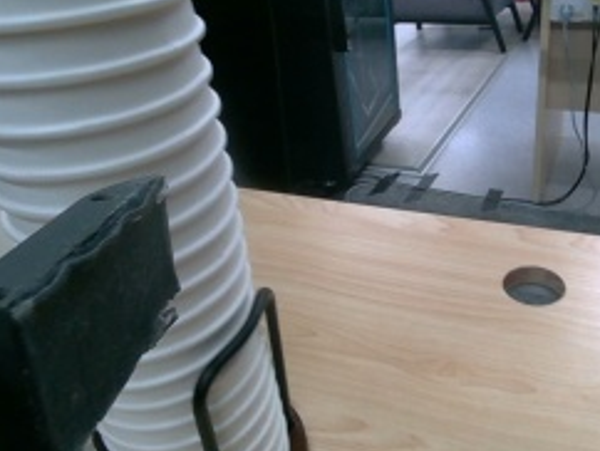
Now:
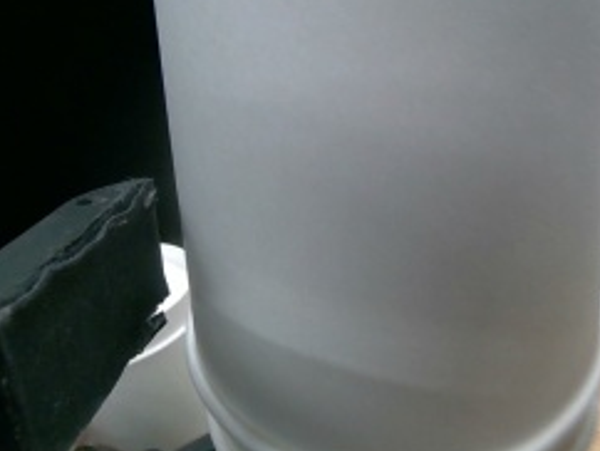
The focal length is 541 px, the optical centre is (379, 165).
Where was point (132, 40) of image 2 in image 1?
out of view
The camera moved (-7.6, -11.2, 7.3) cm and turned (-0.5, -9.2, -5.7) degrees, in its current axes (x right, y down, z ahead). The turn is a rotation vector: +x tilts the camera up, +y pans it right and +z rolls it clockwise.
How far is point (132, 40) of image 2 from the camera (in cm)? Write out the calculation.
Match in image 1: out of view, so can't triangulate
Estimated depth ≈ 116.5 cm
